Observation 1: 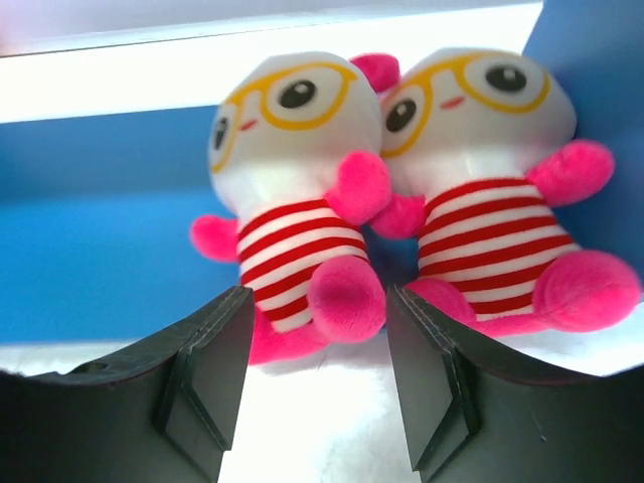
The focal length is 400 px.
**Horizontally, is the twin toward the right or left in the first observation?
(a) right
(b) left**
a

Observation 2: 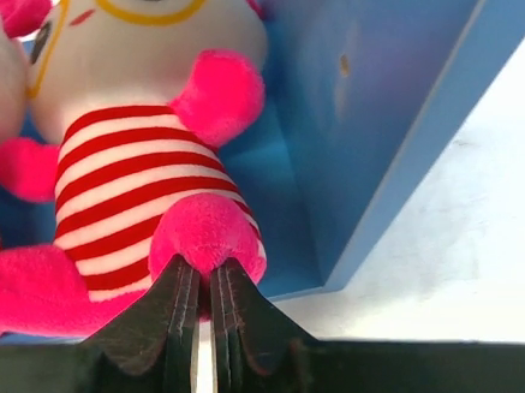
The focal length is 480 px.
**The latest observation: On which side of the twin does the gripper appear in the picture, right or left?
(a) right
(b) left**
a

